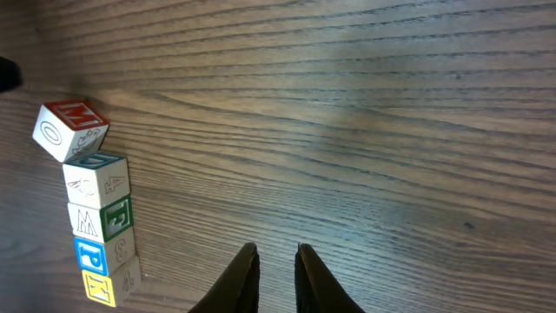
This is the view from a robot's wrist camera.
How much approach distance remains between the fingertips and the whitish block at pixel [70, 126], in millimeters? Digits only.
106

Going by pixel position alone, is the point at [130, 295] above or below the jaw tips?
below

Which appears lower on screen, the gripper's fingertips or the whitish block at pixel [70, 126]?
the gripper's fingertips

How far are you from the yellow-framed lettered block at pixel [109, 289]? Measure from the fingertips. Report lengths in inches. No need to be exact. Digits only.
8

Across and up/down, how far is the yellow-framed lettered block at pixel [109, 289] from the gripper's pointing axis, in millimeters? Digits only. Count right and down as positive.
(-134, 120)

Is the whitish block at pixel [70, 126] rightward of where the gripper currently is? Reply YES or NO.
NO

